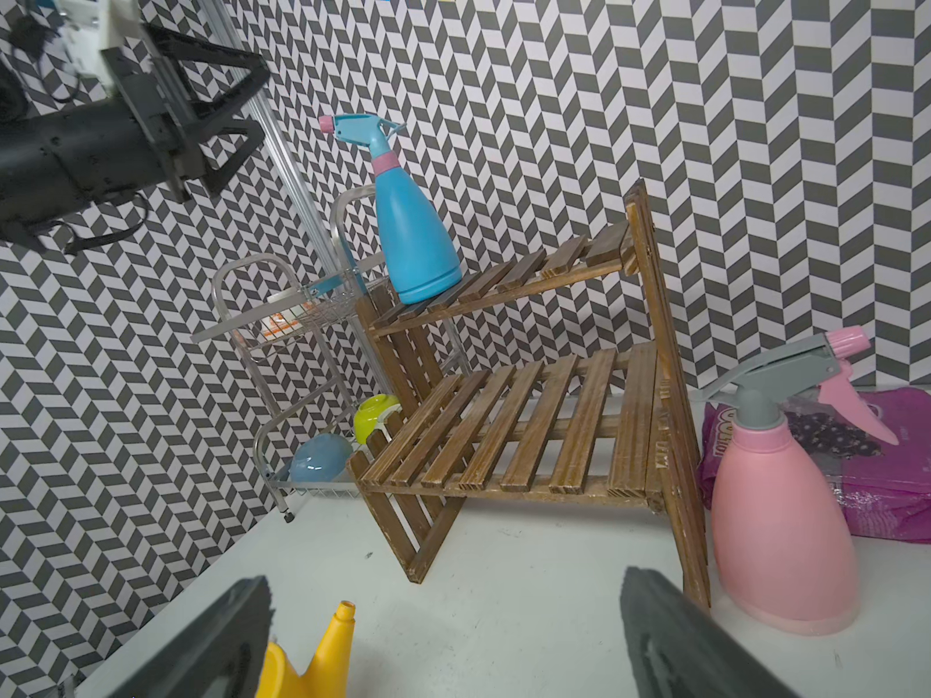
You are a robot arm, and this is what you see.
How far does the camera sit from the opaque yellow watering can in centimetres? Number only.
33.8
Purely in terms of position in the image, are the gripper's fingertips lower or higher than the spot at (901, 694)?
higher
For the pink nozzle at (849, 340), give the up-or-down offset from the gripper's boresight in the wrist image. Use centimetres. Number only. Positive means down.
-0.4
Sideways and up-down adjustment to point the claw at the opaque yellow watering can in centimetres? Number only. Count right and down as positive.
-7.9, 26.9
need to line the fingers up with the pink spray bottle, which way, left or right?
right
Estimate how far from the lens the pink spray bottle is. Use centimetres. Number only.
25.9
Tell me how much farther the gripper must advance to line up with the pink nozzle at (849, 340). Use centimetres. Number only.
13.8
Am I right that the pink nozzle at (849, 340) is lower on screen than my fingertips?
no
